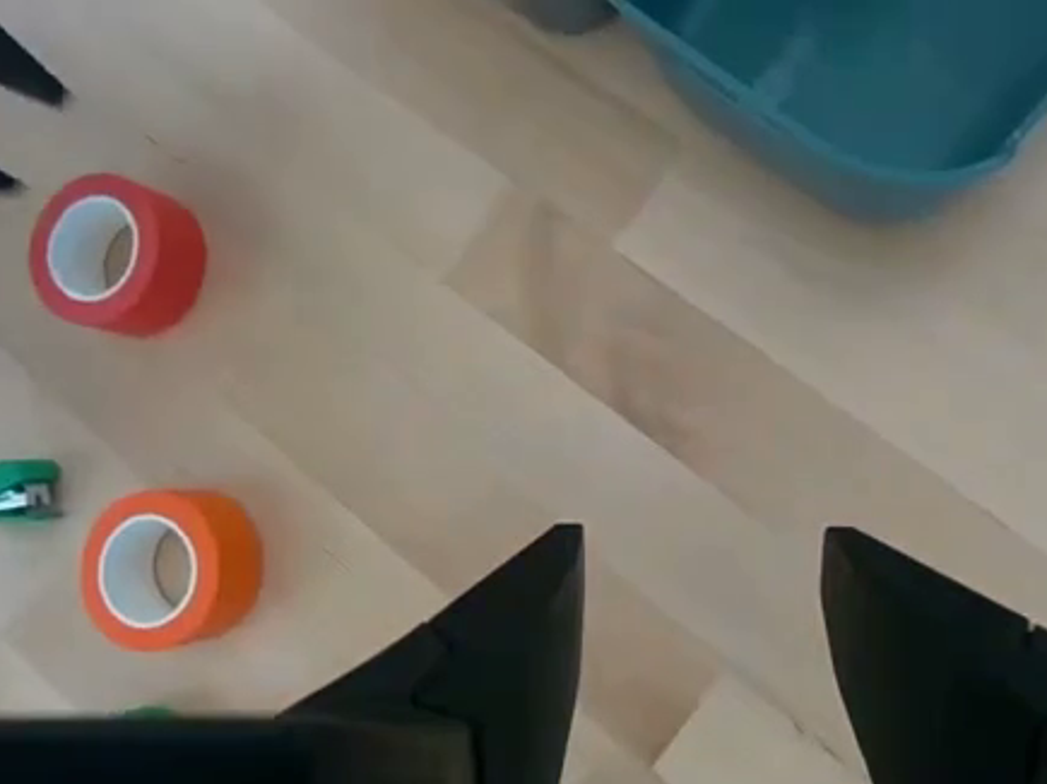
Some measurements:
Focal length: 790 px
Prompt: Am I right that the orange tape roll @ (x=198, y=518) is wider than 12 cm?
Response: No

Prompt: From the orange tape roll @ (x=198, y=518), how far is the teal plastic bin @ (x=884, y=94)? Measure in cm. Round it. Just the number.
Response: 29

